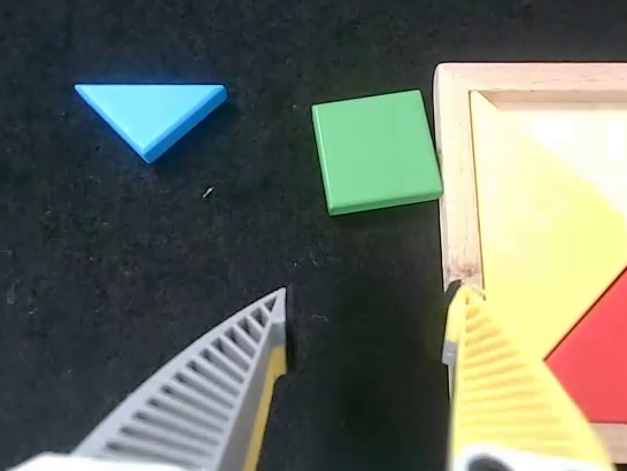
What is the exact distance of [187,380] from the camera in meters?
0.101

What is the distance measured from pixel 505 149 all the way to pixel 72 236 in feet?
0.446

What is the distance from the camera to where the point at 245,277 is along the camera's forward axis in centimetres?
15.8

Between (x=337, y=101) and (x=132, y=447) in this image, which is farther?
(x=337, y=101)

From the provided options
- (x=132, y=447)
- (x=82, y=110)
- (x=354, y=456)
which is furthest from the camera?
(x=82, y=110)

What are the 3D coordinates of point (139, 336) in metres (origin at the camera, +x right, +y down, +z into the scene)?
(-0.051, 0.029, 0.155)

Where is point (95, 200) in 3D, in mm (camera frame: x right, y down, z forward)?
(-68, -11, 164)

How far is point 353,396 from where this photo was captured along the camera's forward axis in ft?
0.492

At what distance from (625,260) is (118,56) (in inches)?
6.77

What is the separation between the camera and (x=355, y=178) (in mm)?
156

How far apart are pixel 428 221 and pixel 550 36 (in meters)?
0.079

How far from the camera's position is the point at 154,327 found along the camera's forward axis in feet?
0.509

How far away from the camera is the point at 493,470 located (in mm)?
74

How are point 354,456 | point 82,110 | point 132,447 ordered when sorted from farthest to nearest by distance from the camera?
point 82,110, point 354,456, point 132,447

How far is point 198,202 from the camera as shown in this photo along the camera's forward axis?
0.164 meters

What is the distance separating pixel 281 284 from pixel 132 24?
0.104 metres

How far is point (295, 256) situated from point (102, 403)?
0.069 m

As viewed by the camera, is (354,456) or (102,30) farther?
(102,30)

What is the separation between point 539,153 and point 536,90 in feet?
0.069

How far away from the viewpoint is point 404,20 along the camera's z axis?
17.9cm

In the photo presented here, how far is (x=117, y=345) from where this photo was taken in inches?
6.06

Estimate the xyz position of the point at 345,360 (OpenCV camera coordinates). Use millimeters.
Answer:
(9, 36, 152)

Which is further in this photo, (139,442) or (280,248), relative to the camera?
(280,248)
